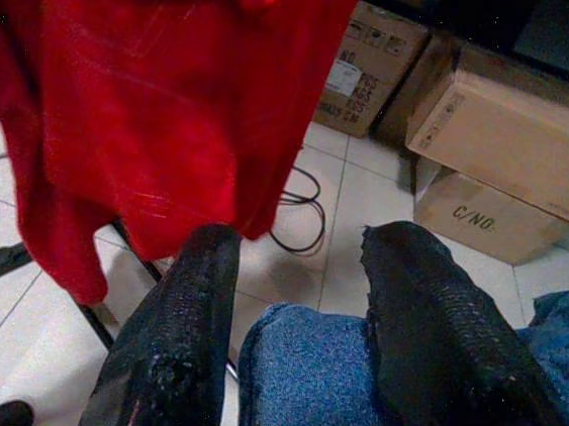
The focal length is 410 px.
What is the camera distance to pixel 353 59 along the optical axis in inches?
43.30

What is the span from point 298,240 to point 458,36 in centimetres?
62.6

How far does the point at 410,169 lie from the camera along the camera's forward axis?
1.281 m

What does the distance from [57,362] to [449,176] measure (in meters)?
0.919

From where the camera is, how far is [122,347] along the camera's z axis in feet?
0.203

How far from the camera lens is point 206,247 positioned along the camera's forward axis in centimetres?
8.4

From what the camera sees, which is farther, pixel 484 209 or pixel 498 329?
pixel 484 209

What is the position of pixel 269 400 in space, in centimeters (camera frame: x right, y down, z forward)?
(-0.5, 5.8, 12.7)

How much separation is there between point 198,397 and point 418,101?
108.8 cm

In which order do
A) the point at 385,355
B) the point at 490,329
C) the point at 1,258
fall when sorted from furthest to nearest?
the point at 1,258 → the point at 385,355 → the point at 490,329

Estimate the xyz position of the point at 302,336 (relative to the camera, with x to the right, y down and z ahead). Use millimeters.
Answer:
(6, 43, 143)

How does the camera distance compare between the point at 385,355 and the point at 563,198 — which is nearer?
the point at 385,355

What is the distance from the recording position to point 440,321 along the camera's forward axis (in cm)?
6.6

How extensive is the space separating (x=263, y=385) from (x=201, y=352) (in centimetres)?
7.9

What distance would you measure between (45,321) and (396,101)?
1.030 metres

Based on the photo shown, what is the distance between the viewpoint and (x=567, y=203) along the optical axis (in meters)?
0.965

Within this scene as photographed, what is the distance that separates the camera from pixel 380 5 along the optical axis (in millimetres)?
998

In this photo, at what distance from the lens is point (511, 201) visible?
100.6 cm

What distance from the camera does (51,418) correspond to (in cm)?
62.3

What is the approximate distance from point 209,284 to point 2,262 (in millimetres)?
814

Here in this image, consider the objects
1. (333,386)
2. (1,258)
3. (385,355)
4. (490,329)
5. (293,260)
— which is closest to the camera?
(490,329)

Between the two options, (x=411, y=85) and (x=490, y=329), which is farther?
(x=411, y=85)

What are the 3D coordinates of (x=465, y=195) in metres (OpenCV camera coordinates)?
(0.452, -0.045, 1.031)
